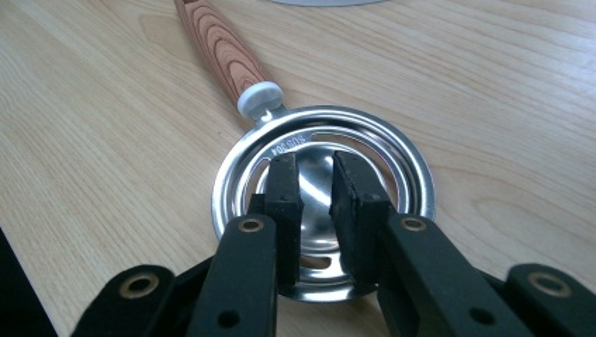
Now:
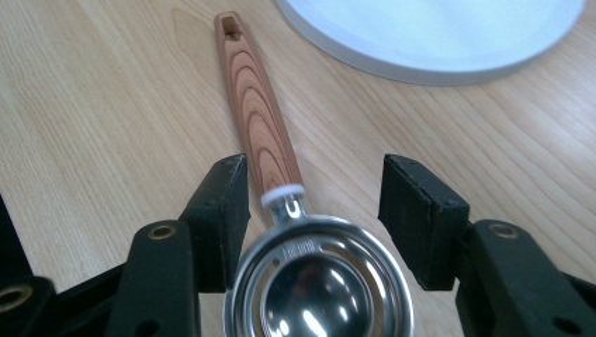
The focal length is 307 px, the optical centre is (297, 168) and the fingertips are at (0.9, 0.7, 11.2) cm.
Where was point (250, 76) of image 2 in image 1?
[211, 19]
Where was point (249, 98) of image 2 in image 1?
[212, 33]
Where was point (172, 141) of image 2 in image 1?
[152, 112]
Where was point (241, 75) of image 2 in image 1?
[201, 21]
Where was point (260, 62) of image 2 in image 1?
[221, 13]
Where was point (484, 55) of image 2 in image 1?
out of view
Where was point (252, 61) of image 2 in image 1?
[210, 9]
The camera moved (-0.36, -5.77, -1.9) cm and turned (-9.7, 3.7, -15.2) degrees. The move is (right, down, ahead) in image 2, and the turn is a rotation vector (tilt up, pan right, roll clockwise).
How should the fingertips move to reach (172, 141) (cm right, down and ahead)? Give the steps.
Same point in image 1: (152, 112)
Lens distortion: small
With the camera's turn undone = (152, 112) rotated by (9.7, -3.7, 15.2) degrees = (147, 11)
Parallax in y = 11 - 141 = -130 px
Pixels from centre = 11 - 168 = -157 px
Depth = (focal length * move down - pixels from centre * move ahead) / parallax = (307 * (-5.77) - (-157) * (-1.9)) / (-130) = (-1771.39 - 298.3) / (-130) = -2069.69 / (-130) = 15.9 cm
Right of the camera = (x - centre x) * depth / focal length = (172 - 297) * 15.9 / 307 = -6.5 cm
Down from the camera = (y - centre y) * depth / focal length = (141 - 168) * 15.9 / 307 = -1.4 cm
Offset = (right, down, depth) - fingertips = (-6.5, -1.4, 15.9) - (0.9, 0.7, 11.2) = (-7.4, -2.1, 4.7) cm
Between the fingers? no
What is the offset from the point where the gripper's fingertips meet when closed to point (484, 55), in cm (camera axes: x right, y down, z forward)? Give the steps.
Same point in image 1: out of view, so can't triangulate
Estimated depth ≈ 16.9 cm
Right of the camera = (x - centre x) * depth / focal length = (484 - 297) * 16.9 / 307 = 10.3 cm
Down from the camera = (y - centre y) * depth / focal length = (55 - 168) * 16.9 / 307 = -6.2 cm
Offset = (right, down, depth) - fingertips = (10.3, -6.2, 16.9) - (0.9, 0.7, 11.2) = (9.4, -6.9, 5.7) cm
Between the fingers? no
